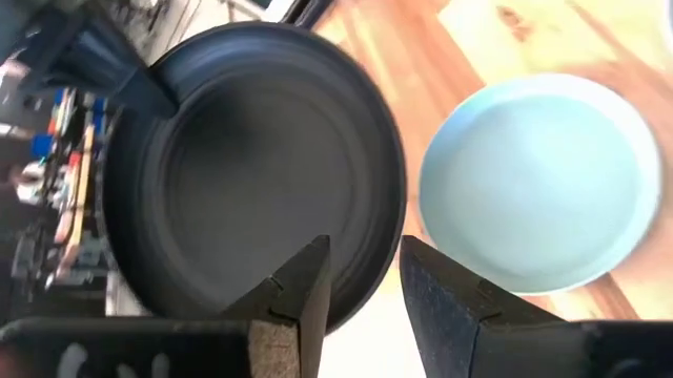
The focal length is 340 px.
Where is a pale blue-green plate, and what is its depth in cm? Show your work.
Location: (541, 174)
Opposite edges: (443, 125), (642, 237)
Apparent span = √((642 - 443)² + (237 - 125)²) = 228 px
Physical span ≈ 18.4 cm
Distance from the camera = focal length · physical span / apparent span = 340 · 18.4 / 228 = 27.4 cm
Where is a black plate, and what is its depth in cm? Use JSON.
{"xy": [267, 171], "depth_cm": 21.6}
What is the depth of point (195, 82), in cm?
22.1
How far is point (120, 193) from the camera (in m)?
0.228
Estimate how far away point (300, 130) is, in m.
0.211
